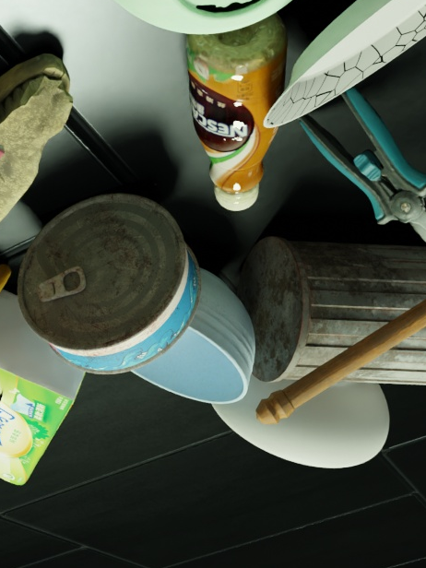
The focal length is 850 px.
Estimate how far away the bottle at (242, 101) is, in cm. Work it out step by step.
Edge pixels: (232, 30), (248, 208)
True size ~ 11.8 cm
Size in the image = sqrt((248 - 232)**2 + (208 - 30)**2) = 179 px
Distance = focal length * true size / size in the image = 850 * 11.8 / 179 = 56.0 cm
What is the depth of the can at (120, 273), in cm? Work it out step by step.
Edge pixels: (17, 284), (200, 284)
True size ~ 13.6 cm
Size in the image = 200 - 17 = 183 px
Distance = focal length * true size / size in the image = 850 * 13.6 / 183 = 63.2 cm
